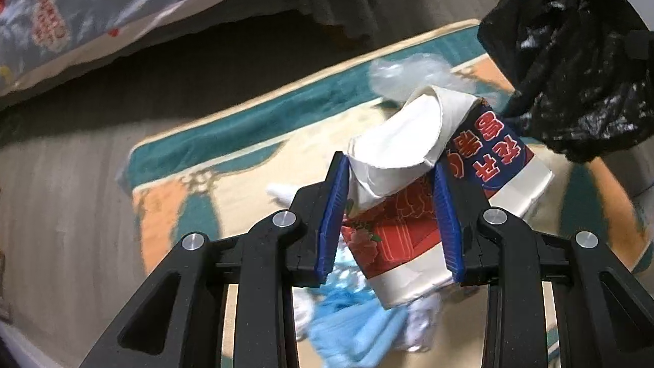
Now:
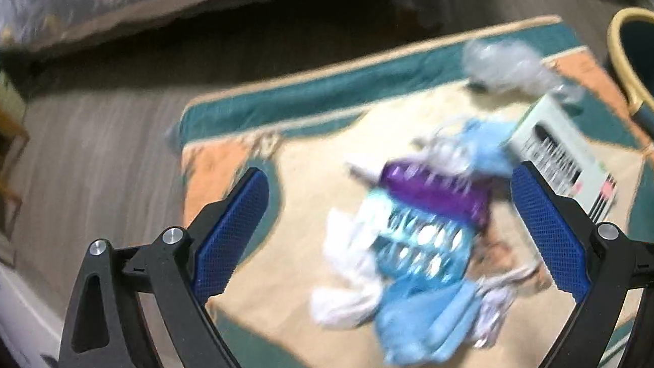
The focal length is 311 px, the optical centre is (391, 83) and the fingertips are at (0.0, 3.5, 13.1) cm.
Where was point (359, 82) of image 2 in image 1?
[278, 112]
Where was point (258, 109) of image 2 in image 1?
[192, 147]
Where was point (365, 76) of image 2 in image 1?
[283, 105]
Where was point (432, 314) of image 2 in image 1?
[356, 327]
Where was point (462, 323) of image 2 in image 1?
[387, 332]
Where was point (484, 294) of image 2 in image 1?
[410, 303]
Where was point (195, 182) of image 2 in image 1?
[147, 223]
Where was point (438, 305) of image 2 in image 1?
[362, 318]
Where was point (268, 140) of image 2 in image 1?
[202, 177]
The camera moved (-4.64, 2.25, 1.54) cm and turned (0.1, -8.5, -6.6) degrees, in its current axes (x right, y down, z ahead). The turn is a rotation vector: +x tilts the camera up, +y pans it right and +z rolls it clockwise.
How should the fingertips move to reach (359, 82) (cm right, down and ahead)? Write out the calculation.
Same point in image 1: (278, 112)
Lens distortion: too large to triangulate
Depth ≈ 32.8 cm
Right of the camera = (x − centre x) × depth / focal length = (359 − 391) × 32.8 / 311 = -3.4 cm
Down from the camera = (y − centre y) × depth / focal length = (82 − 83) × 32.8 / 311 = -0.1 cm
From the fingertips = (right, down, depth) − fingertips = (-3.4, -0.1, 32.8) − (0.0, 3.5, 13.1) = (-3.4, -3.6, 19.7) cm
Would the fingertips close on that exact spot? no
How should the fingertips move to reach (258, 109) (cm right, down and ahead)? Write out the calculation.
Same point in image 1: (192, 147)
Lens distortion: too large to triangulate
Depth ≈ 30.8 cm
Right of the camera ≈ -14.2 cm
Down from the camera ≈ 2.8 cm
From the fingertips = (right, down, depth) − fingertips = (-14.2, 2.8, 30.8) − (0.0, 3.5, 13.1) = (-14.2, -0.7, 17.7) cm
Would the fingertips close on that exact spot? no
